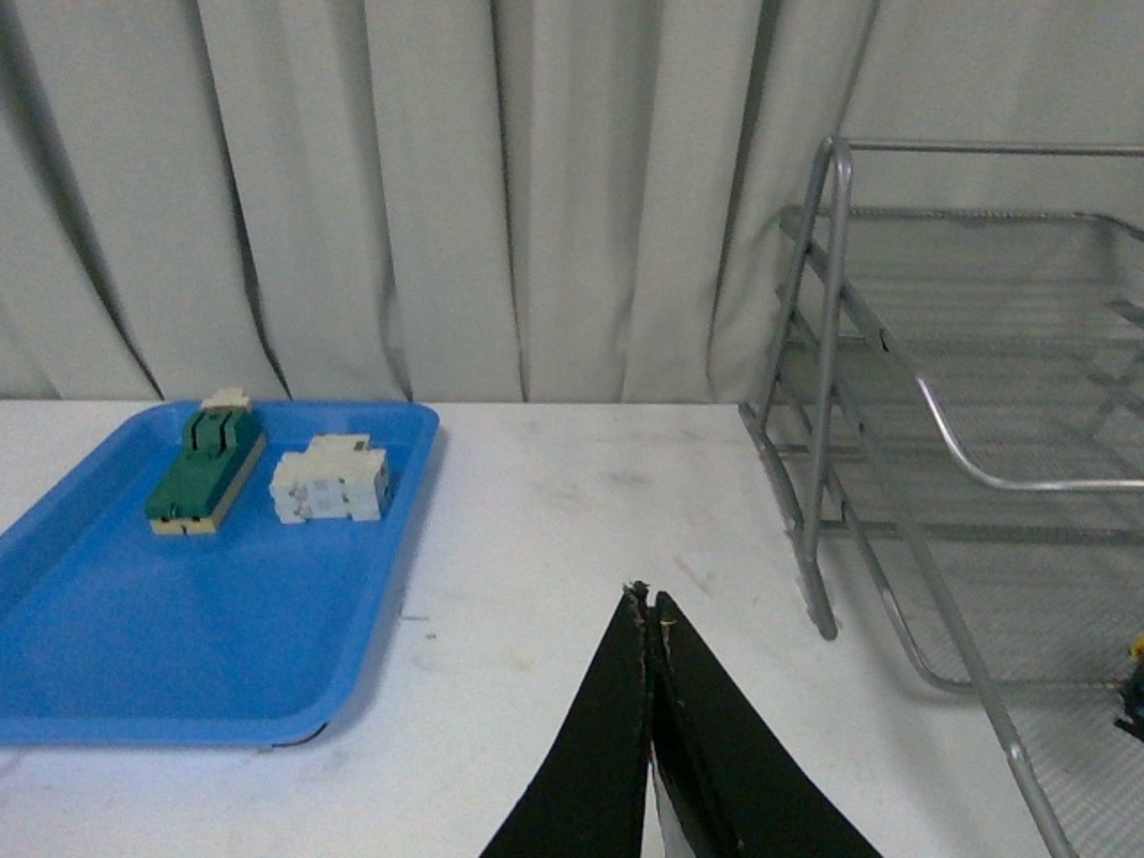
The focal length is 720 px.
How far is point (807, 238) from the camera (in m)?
0.506
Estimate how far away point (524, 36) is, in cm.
50.2
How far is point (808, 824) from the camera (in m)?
0.061
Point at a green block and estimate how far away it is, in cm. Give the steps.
Location: (202, 472)
Opposite edges: (181, 453), (243, 485)
Size in pixels = sqrt((243 - 181)**2 + (485 - 453)**2) = 70 px
Actual size ~ 5.5 cm
Distance from the camera = focal length * actual size / size in pixels = 720 * 5.5 / 70 = 56.6 cm
